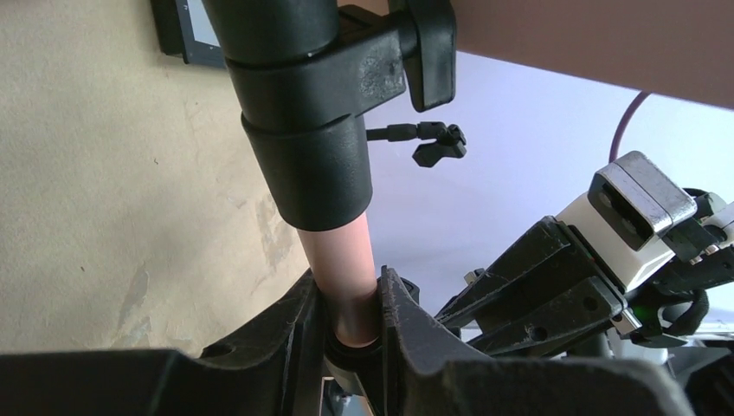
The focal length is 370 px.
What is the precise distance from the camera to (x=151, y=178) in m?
0.222

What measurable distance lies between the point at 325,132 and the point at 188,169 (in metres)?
0.213

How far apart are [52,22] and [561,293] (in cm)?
29.7

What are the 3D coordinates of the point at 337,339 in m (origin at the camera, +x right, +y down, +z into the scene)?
(-0.012, 0.044, 0.127)

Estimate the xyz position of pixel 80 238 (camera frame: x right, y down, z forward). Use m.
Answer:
(-0.139, 0.013, 0.175)

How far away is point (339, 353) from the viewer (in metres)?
0.126

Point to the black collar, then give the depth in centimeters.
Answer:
[307, 130], 7.7 centimeters

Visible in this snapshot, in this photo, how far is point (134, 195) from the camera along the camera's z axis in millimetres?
208

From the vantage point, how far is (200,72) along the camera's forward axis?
274mm

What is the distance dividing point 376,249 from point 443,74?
31.29 inches

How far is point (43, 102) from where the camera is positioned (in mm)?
161

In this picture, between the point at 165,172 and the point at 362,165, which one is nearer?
the point at 362,165

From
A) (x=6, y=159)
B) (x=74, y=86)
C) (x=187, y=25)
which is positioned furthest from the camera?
(x=187, y=25)

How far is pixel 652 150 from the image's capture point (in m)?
0.674

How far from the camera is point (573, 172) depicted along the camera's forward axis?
0.727 m

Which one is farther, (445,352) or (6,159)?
(6,159)

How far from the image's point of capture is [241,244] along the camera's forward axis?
1.055ft

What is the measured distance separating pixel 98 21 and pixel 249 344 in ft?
0.678
